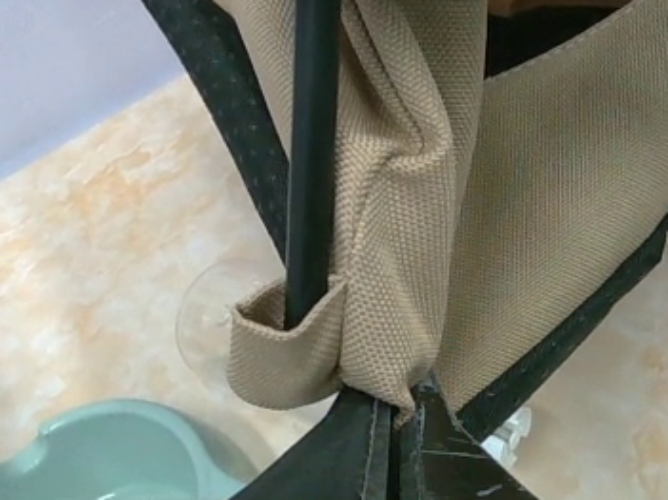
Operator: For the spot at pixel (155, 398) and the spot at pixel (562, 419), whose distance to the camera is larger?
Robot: Probably the spot at pixel (155, 398).
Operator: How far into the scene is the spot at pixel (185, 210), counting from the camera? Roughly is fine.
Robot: The depth is 56 centimeters.
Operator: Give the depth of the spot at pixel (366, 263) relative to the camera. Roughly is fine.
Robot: About 11 centimeters.
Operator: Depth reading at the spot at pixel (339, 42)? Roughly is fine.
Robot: Around 11 centimeters.
